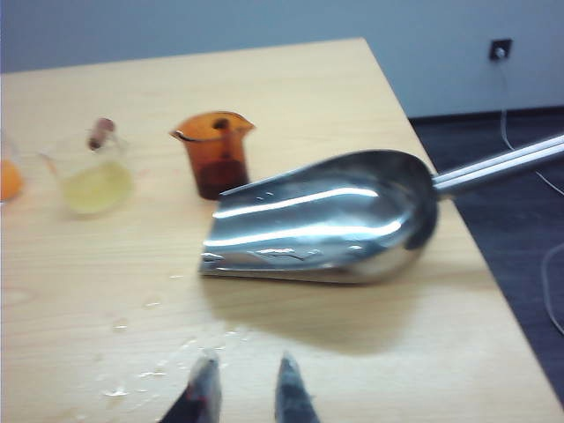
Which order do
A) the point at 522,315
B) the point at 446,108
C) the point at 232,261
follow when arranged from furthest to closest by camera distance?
the point at 446,108 > the point at 522,315 > the point at 232,261

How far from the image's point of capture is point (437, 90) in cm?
184.7

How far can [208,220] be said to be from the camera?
1.122 feet

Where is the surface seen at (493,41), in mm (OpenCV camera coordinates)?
(891, -725, 1734)

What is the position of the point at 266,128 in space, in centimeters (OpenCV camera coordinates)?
(-2.4, -9.7, 47.5)

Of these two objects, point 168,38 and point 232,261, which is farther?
point 168,38

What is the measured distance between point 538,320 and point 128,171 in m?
1.170

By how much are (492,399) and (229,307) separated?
157 mm

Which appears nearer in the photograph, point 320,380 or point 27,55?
point 320,380

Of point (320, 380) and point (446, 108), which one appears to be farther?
point (446, 108)

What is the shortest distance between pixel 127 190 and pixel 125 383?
0.669 ft

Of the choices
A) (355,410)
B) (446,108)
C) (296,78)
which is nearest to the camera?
(355,410)

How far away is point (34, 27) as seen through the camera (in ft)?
4.891

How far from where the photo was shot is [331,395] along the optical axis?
211mm

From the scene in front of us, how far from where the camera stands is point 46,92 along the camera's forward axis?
0.652m

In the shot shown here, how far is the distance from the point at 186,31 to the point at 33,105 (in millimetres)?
1060

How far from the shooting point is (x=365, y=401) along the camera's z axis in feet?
0.678

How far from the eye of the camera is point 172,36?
154.0 cm

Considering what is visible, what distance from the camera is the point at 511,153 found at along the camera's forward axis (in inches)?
9.68

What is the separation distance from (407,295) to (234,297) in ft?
0.373

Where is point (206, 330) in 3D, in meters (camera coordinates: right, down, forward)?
(-0.050, 0.076, 0.251)

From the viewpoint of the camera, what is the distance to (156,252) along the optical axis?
31.6cm

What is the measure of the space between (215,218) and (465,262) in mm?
185
